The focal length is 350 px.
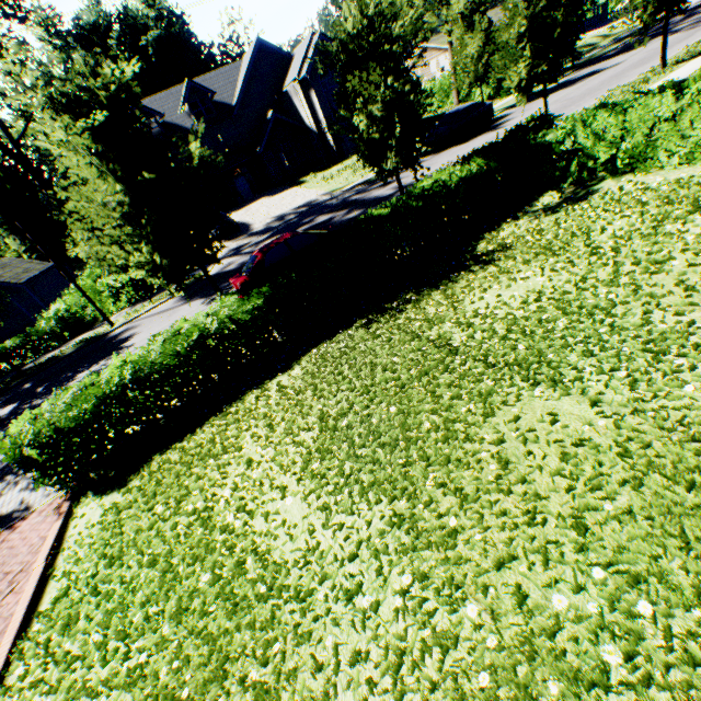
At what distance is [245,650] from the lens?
3172 mm

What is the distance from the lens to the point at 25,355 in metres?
19.4

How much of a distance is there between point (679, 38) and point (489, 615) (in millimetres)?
33619

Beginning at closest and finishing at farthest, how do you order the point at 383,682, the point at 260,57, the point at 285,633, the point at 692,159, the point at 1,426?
1. the point at 383,682
2. the point at 285,633
3. the point at 692,159
4. the point at 1,426
5. the point at 260,57

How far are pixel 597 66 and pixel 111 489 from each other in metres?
36.5

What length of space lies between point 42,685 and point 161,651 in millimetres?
1527

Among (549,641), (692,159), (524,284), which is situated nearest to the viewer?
(549,641)

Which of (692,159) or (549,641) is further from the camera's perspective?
(692,159)

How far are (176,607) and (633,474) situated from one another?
464 centimetres

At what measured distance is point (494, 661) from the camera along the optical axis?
2.19 meters

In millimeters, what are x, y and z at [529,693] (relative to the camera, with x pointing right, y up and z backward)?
(1009, -1935, -1976)

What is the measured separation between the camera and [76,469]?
736 cm

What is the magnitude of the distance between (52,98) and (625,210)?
471 inches

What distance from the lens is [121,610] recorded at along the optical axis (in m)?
4.13

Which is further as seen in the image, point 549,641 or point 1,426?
point 1,426

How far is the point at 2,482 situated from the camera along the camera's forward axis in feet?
30.3

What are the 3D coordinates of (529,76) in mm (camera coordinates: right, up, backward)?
(6738, 10323, -13188)

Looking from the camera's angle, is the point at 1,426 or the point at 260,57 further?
the point at 260,57

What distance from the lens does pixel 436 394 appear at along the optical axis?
472 cm

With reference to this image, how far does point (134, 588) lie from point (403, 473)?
3.67 metres

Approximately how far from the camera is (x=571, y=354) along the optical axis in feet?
14.1

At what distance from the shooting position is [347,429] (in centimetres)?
507

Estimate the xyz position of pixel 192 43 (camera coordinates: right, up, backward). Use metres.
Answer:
(-28.59, 55.50, -63.31)
